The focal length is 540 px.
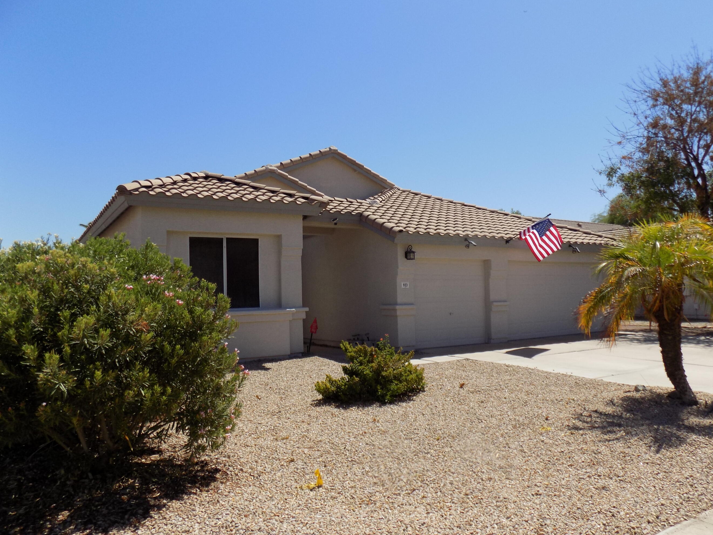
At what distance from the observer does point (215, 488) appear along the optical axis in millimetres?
4523

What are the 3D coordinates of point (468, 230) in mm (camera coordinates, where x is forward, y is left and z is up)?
(13842, -2888, 962)

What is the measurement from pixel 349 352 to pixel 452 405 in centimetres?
166

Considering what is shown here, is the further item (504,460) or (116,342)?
(504,460)

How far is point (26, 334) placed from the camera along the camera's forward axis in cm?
384

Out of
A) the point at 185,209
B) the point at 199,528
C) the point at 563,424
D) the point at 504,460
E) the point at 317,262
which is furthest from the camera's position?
the point at 317,262

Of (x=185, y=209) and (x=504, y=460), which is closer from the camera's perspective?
(x=504, y=460)

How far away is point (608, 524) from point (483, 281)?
35.2 ft

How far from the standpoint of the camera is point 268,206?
11162mm

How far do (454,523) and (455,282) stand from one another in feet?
33.5

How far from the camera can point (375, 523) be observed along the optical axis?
385 centimetres

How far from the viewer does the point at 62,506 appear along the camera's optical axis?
417cm

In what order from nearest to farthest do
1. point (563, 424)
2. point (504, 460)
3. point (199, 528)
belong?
point (199, 528), point (504, 460), point (563, 424)

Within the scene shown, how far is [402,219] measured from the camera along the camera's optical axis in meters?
13.5

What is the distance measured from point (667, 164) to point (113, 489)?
19.1 metres

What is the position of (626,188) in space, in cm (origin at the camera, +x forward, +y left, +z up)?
(1922, -976, 286)

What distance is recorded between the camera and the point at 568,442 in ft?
18.0

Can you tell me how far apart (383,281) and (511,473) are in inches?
337

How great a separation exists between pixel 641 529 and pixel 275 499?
107 inches

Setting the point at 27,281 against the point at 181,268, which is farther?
the point at 181,268

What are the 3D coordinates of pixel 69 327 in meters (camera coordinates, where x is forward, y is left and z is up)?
(3.94, 2.05, -0.43)

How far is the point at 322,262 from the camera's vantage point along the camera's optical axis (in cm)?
1579

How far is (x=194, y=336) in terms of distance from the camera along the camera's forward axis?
4.59 meters
